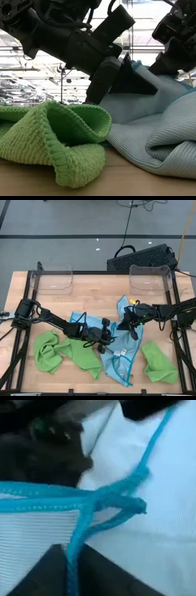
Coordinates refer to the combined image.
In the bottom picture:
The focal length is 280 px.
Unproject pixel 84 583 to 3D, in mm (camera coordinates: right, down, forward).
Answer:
(-4, 27, 86)

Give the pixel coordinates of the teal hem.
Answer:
(82, 523)

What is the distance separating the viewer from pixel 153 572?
8.34 inches

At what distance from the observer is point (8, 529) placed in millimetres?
126

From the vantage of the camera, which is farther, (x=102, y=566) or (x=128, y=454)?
(x=128, y=454)

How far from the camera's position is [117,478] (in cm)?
28.0

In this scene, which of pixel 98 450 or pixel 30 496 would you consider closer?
pixel 30 496

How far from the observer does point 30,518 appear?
12.4cm

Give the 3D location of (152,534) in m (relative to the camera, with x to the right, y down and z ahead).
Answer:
(0.042, 0.029, 0.234)

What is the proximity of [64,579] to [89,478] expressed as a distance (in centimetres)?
20.8

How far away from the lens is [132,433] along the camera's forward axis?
0.320 m

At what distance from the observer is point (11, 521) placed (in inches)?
4.93

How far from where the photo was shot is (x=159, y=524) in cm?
23.9

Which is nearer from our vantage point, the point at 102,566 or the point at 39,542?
the point at 102,566

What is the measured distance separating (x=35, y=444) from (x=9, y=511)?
0.109 ft

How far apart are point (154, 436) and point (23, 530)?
22.2 cm

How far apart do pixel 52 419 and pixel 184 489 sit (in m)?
0.163

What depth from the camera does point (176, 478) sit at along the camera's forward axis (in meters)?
0.270
